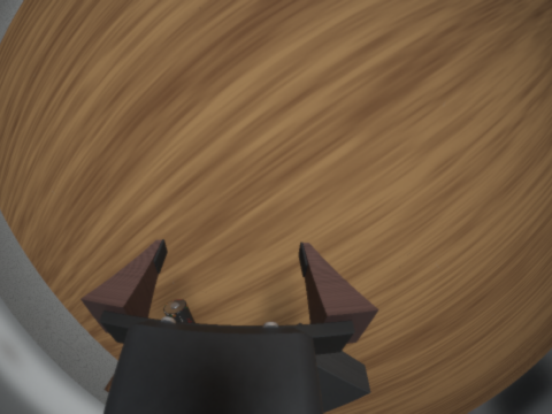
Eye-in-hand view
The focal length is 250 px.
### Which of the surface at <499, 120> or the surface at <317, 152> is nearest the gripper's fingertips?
The surface at <317, 152>

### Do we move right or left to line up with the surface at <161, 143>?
Left

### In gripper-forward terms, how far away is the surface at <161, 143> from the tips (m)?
0.055 meters

